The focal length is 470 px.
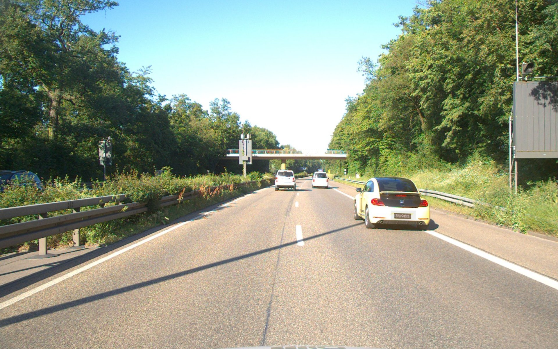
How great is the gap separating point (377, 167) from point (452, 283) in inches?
2302

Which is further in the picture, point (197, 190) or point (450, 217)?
point (197, 190)

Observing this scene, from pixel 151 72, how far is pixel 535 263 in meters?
63.3

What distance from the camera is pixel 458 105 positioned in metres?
28.8

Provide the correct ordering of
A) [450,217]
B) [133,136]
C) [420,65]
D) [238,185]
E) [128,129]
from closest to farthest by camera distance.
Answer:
1. [450,217]
2. [420,65]
3. [238,185]
4. [128,129]
5. [133,136]

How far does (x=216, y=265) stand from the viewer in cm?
777

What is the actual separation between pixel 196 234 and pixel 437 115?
28.0m

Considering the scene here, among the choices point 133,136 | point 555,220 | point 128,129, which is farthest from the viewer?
point 133,136

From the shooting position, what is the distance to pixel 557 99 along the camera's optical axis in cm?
1757

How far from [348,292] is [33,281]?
4267 mm

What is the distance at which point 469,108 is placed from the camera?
28.3 metres

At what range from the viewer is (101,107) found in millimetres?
42779

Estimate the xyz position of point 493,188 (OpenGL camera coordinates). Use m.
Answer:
(7.85, -0.61, -17.58)

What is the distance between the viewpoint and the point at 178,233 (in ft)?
38.0

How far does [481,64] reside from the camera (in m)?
22.5

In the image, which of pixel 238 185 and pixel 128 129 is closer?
pixel 238 185

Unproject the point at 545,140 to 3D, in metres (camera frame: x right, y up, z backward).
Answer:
(9.83, 1.13, -17.63)

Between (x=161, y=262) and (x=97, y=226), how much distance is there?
133 inches

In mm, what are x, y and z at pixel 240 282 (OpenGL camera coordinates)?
(-606, -1485, -6591)

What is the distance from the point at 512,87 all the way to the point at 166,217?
14.6 meters

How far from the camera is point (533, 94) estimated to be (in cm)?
1767

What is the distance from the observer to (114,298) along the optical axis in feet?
18.7
